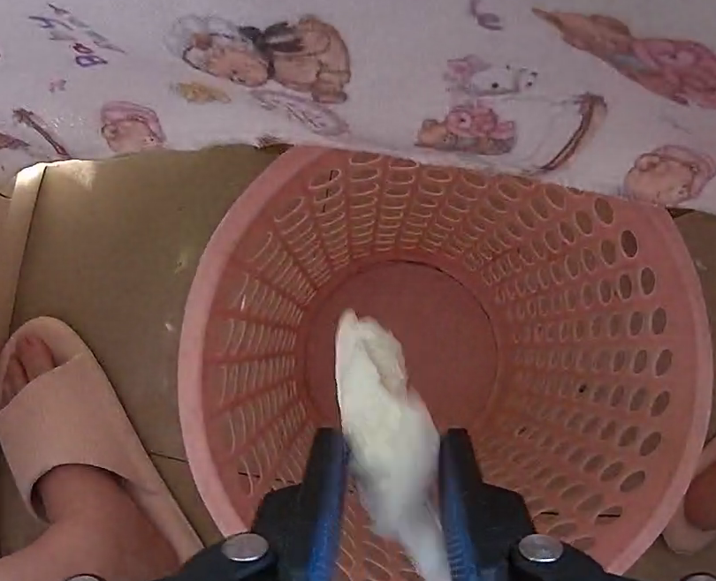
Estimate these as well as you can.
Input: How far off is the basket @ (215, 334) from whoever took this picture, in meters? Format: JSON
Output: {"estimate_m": 0.218}
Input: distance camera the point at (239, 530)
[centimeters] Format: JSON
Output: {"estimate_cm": 19.8}
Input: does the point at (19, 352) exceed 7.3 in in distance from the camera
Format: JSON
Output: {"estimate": true}
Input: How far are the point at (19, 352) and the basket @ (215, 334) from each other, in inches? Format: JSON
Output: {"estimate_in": 10.3}
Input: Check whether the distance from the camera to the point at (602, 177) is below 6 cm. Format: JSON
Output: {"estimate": false}
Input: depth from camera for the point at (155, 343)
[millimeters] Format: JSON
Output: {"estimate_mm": 410}
